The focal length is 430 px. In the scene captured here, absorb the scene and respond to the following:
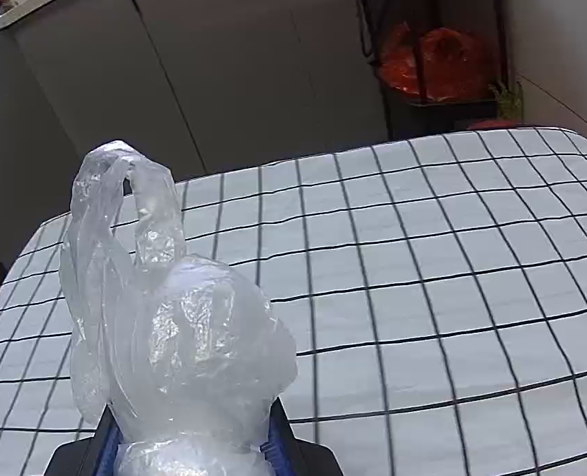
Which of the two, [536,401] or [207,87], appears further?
[207,87]

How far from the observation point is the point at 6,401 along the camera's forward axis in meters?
0.260

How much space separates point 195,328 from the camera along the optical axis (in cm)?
9.7

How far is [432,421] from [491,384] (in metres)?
0.043

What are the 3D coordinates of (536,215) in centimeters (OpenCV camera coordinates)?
(20.5, -2.7, 31.4)

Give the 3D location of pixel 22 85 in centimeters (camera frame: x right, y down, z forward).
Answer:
(-68.2, -44.8, 91.7)

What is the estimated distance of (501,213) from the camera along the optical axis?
323mm

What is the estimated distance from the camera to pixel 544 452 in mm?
173

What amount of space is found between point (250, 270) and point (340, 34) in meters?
0.871

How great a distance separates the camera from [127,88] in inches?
40.97

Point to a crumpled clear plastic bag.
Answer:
(184, 368)

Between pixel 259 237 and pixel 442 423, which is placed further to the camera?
pixel 259 237

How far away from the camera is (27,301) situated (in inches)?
14.12

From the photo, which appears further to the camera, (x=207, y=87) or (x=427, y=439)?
(x=207, y=87)

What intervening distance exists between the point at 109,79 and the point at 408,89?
0.755 m

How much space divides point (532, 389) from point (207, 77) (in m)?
1.038

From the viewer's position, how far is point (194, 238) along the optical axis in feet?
1.231

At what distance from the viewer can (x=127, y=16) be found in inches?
36.17
